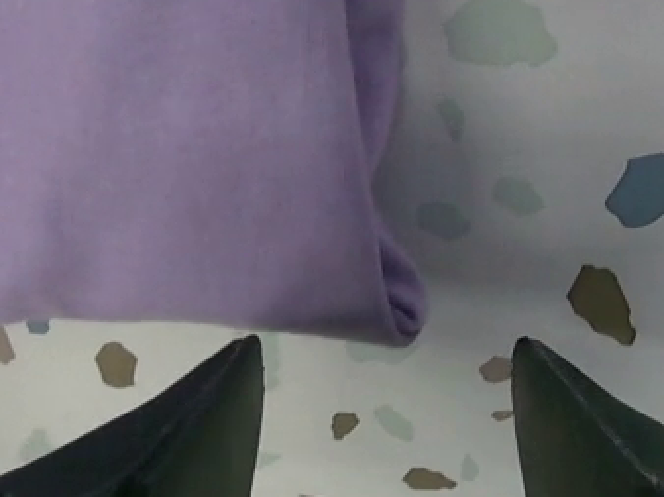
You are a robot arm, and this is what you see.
the spot at (421, 107) distance from lens	5.8 inches.
the spot at (309, 4) depth estimate	4.9 inches.
the spot at (499, 73) camera distance	5.5 inches.
